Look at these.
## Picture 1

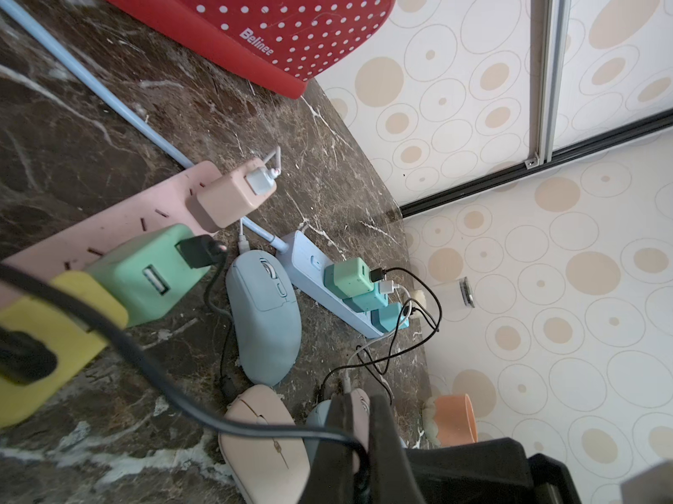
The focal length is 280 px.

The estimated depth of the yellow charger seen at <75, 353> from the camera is 88 mm.
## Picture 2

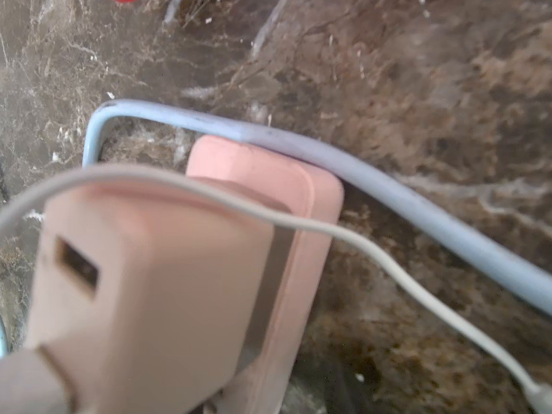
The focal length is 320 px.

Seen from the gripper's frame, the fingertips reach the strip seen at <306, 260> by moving 11 mm to the right, 33 mm up and 10 mm forward.
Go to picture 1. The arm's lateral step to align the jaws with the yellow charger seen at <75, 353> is 88 mm to the left.
